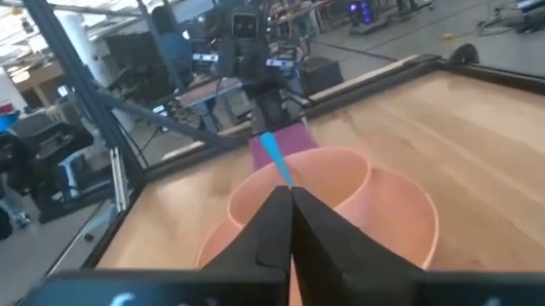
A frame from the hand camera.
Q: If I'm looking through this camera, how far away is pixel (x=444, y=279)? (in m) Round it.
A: ~0.04 metres
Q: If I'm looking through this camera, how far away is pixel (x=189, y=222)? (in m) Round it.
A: ~0.55 metres
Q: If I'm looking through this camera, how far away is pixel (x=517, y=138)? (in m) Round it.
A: ~0.42 metres
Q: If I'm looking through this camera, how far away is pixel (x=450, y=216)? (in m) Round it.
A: ~0.34 metres
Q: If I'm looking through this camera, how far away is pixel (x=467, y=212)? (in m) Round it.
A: ~0.34 metres
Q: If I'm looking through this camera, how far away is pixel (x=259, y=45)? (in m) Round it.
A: ~0.59 metres
